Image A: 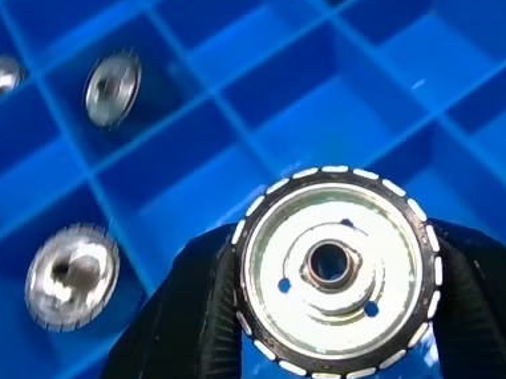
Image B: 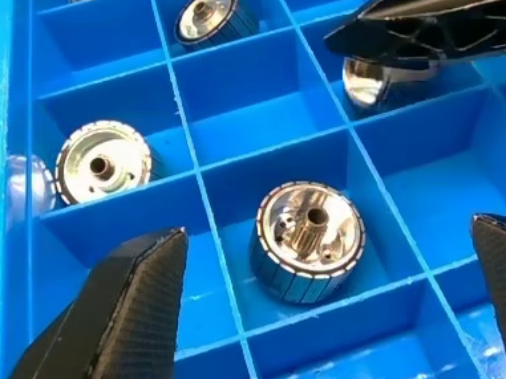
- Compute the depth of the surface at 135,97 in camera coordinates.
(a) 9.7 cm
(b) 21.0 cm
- b
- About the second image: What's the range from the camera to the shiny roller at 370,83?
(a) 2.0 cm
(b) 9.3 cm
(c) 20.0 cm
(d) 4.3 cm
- c
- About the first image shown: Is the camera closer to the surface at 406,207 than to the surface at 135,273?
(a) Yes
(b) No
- a
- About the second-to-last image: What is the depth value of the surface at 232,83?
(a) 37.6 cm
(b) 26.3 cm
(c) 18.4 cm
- c
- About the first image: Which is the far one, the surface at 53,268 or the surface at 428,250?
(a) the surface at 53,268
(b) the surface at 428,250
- a
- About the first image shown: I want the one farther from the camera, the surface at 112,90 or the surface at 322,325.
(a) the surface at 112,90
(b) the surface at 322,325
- a
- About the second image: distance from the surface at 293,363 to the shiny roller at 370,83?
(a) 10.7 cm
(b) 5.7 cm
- a
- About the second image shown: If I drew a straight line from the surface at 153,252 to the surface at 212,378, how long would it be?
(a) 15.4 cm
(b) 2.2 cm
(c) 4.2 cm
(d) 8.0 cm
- d
